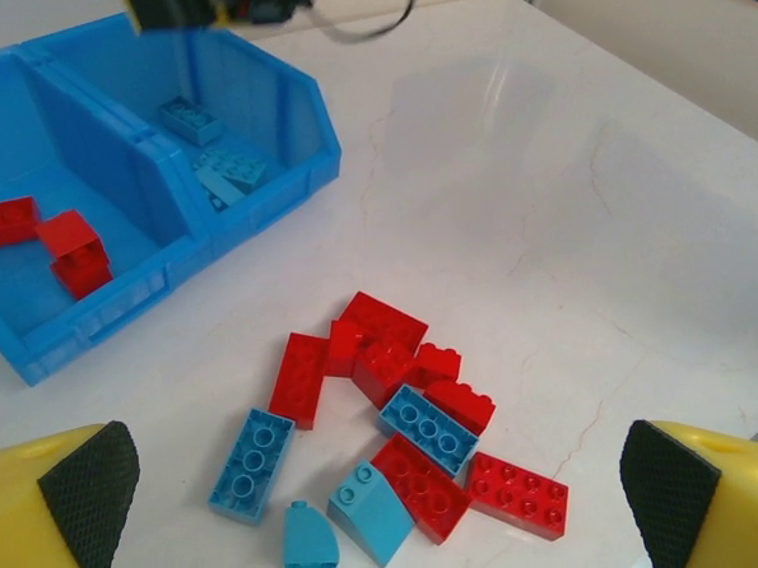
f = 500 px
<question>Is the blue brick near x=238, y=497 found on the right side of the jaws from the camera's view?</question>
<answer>Nope.</answer>
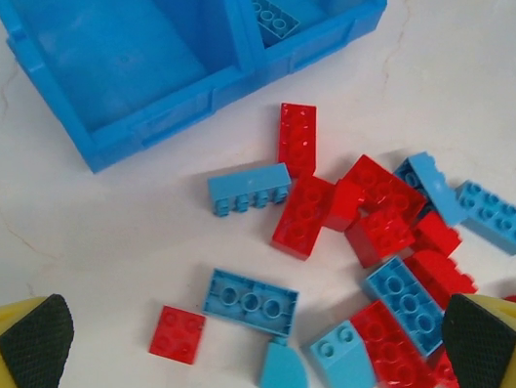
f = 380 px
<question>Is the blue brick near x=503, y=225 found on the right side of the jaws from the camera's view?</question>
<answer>Yep.</answer>
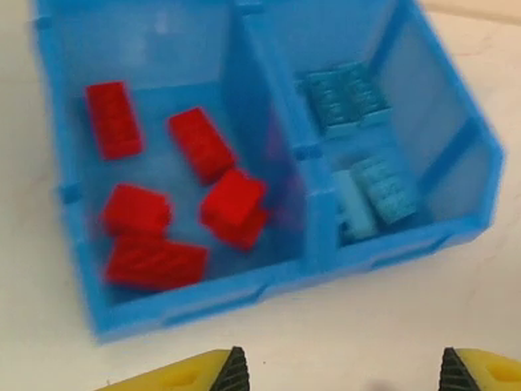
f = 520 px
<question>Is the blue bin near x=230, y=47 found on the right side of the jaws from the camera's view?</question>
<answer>Nope.</answer>
